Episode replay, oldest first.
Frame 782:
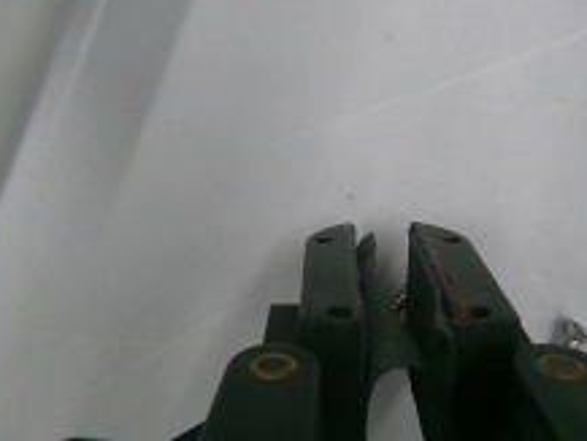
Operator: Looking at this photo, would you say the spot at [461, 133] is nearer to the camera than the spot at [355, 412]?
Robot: No.
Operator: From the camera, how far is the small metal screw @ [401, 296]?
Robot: 0.096 m.
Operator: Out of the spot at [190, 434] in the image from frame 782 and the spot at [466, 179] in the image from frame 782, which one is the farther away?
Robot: The spot at [466, 179] in the image from frame 782.
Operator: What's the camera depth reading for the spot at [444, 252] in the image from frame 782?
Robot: 0.085 m.
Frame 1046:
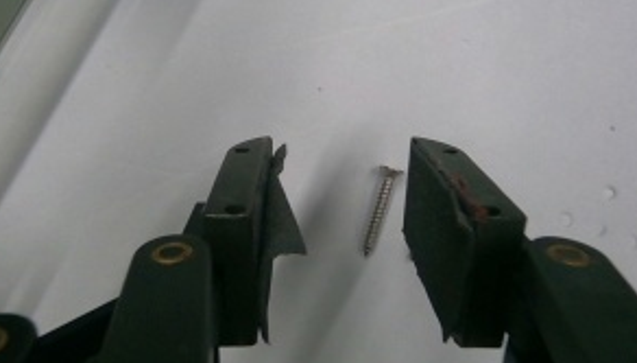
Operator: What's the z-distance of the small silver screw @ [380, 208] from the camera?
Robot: 0.130 m.
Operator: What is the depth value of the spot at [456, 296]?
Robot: 0.080 m.
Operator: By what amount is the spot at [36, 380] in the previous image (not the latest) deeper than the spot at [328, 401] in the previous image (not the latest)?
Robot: 0.040 m.
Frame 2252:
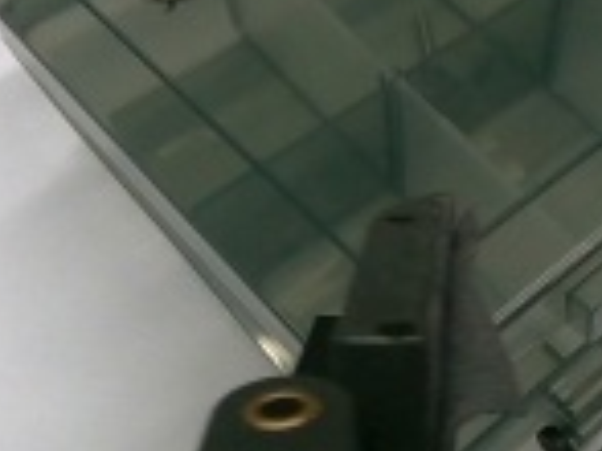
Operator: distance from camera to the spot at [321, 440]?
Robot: 0.069 m.
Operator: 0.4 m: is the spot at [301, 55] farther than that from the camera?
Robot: No.
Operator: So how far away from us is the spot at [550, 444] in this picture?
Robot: 0.146 m.
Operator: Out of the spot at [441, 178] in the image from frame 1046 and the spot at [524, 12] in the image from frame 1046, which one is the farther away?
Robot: The spot at [524, 12] in the image from frame 1046.
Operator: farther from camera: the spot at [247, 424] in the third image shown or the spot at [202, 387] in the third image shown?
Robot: The spot at [202, 387] in the third image shown.
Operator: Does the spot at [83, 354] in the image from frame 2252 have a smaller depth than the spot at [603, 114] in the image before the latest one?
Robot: No.
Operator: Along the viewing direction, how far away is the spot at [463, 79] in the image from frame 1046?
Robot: 0.135 m.
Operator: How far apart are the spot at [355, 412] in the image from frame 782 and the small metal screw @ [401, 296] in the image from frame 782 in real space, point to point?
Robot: 0.027 m.
